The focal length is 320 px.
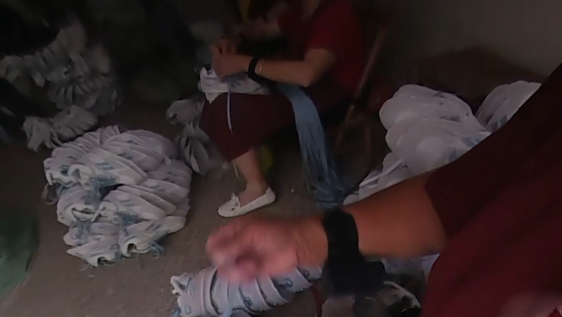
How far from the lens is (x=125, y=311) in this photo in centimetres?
101.9

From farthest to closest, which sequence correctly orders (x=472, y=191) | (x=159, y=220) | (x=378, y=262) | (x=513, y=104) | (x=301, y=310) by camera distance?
1. (x=159, y=220)
2. (x=301, y=310)
3. (x=513, y=104)
4. (x=378, y=262)
5. (x=472, y=191)

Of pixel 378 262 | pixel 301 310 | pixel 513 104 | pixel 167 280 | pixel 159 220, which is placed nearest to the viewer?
pixel 378 262

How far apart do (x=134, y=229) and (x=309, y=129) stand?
738 millimetres

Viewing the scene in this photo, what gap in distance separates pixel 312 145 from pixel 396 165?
1.572 feet

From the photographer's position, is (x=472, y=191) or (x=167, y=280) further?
(x=167, y=280)

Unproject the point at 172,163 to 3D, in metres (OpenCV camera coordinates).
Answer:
(-0.459, 0.020, 1.342)

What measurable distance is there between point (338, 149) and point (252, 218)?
1.392ft

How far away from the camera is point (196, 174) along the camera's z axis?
1421 mm

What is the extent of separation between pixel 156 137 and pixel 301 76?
2.232 ft

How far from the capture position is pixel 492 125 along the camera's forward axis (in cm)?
71.1

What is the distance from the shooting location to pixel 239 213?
124.1 cm

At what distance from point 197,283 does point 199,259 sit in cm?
26.9

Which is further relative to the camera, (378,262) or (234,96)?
(234,96)

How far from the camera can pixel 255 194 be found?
4.114 feet

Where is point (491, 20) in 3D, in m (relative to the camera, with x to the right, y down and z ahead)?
(0.660, -0.432, 0.990)

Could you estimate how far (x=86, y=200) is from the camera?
1.152m

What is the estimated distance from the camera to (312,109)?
1.078 metres

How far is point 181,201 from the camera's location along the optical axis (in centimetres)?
126.6

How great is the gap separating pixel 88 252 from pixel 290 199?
2.487 feet

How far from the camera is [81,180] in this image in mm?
1142

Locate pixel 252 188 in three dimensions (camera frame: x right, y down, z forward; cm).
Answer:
(-11.2, 11.7, 123.9)

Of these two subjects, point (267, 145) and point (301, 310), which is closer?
point (301, 310)
